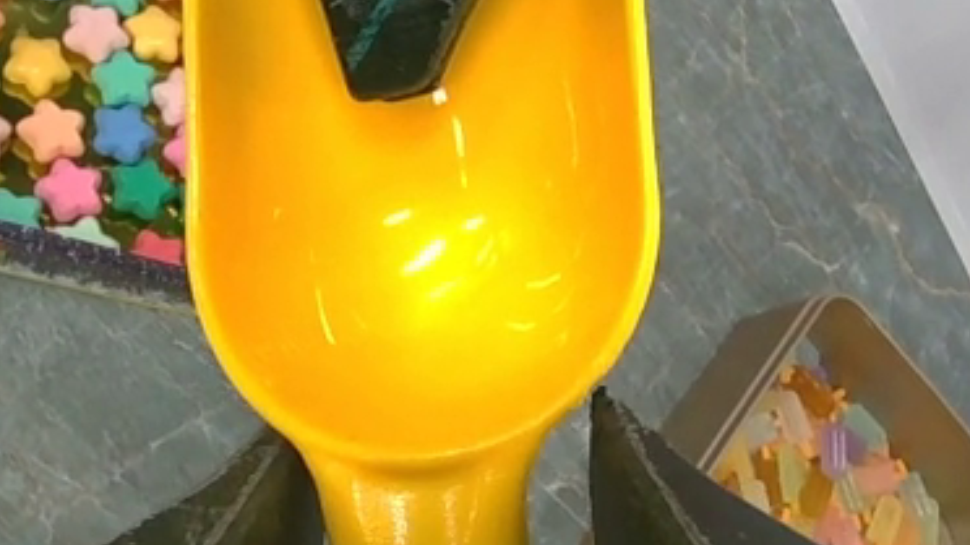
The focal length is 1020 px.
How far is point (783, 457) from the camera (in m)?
0.501
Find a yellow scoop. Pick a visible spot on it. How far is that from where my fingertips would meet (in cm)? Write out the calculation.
Where the fingertips would meet: pixel (459, 426), depth ≈ 14.9 cm
Yellow scoop: pixel (421, 269), depth ≈ 14.6 cm
Forward = object depth - fingertip depth = 14.6 - 14.9 = -0.3 cm
Right of the fingertips ≈ -0.5 cm
Down from the fingertips ≈ -2.3 cm
Total distance = sqrt(forward^2 + right^2 + down^2) = sqrt((-0.3)^2 + (-0.5)^2 + (-2.3)^2) = 2.4 cm
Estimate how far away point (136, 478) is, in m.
0.377
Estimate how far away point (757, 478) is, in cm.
48.8
